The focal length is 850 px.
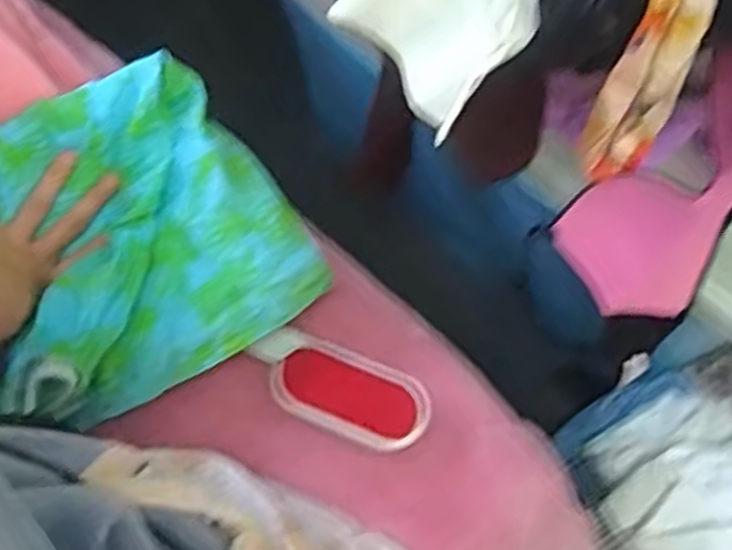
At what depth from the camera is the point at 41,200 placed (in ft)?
2.104

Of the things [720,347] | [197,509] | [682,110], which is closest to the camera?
[197,509]

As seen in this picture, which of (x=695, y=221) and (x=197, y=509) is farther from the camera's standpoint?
(x=695, y=221)

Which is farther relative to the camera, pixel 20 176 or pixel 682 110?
pixel 682 110

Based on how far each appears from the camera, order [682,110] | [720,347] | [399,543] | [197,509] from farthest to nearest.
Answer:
[720,347] > [682,110] > [399,543] > [197,509]

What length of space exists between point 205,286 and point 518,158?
29.8cm

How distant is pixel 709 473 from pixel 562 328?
0.763 ft

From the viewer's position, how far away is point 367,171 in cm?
105.3

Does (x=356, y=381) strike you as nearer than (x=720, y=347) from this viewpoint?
Yes

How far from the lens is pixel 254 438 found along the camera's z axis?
626mm

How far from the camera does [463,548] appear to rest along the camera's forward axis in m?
0.614

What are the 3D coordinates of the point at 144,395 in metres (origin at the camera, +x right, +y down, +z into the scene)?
(-0.153, 0.083, 0.613)

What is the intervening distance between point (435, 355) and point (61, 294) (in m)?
0.278

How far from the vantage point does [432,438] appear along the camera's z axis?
2.087ft

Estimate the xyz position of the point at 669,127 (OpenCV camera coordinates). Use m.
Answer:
(0.262, -0.127, 0.713)

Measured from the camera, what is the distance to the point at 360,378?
62.8cm

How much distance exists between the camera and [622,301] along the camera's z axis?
71.1cm

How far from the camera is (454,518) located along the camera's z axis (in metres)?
0.615

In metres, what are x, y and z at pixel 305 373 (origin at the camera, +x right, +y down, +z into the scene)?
(-0.043, 0.071, 0.634)

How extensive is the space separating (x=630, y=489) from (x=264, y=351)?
18.54 inches

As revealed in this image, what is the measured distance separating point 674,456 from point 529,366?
0.655 ft

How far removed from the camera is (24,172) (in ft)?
2.081

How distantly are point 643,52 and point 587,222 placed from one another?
0.251 metres
